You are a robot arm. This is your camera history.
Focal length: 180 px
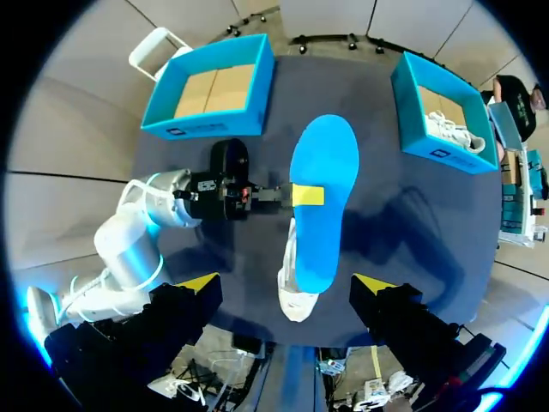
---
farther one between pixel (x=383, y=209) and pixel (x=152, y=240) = pixel (x=383, y=209)
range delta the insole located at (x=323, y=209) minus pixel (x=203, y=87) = -27.2 cm
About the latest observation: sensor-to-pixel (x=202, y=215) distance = 22.1 cm
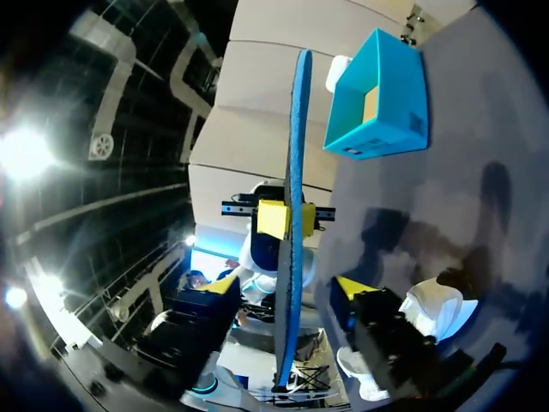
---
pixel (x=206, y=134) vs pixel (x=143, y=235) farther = pixel (x=143, y=235)
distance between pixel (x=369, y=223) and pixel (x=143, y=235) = 514.3 cm
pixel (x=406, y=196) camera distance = 34.2 cm
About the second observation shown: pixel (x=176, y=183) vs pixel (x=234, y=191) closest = pixel (x=234, y=191)
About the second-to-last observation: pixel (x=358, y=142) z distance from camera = 44.5 cm
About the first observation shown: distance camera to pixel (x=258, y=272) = 48.7 cm
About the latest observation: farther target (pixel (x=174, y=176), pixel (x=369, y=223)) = pixel (x=174, y=176)
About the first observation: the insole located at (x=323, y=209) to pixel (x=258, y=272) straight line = 34.5 cm
